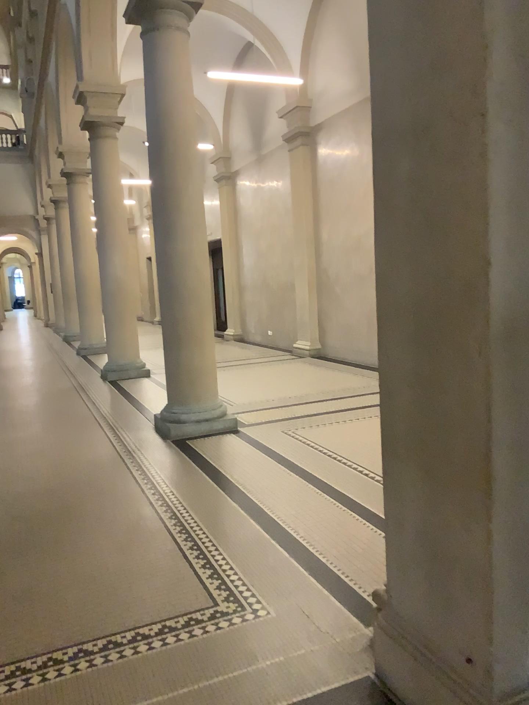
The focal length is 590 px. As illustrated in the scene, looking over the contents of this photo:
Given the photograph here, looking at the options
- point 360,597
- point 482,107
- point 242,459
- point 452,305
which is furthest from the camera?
point 242,459

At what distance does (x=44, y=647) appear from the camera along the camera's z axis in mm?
2525

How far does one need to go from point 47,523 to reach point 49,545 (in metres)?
0.35

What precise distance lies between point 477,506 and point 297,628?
1247 millimetres

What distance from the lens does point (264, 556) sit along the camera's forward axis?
128 inches

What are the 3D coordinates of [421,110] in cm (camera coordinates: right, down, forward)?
(47, -70, 175)

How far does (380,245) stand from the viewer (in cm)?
201

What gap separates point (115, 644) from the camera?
251 cm

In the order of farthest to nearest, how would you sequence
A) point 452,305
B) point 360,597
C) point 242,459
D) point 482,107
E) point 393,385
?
1. point 242,459
2. point 360,597
3. point 393,385
4. point 452,305
5. point 482,107

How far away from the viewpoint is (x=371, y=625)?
2.50m

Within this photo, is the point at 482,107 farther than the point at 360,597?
No

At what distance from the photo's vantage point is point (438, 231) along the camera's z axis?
5.72 ft

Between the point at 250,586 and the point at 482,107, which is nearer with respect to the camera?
the point at 482,107

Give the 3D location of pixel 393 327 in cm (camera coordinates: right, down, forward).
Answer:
(45, -6, 200)

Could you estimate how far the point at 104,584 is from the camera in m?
3.04

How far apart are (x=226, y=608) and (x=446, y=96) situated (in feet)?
7.65

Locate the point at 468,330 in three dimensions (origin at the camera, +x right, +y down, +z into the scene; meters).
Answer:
(0.58, -0.04, 1.66)

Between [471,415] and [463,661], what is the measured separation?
2.59 ft

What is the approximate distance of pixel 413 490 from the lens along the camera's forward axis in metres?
1.99

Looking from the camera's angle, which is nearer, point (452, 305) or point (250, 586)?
point (452, 305)

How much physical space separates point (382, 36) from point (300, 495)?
118 inches

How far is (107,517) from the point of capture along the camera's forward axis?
3.90 metres

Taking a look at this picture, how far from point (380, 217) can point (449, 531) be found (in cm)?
104
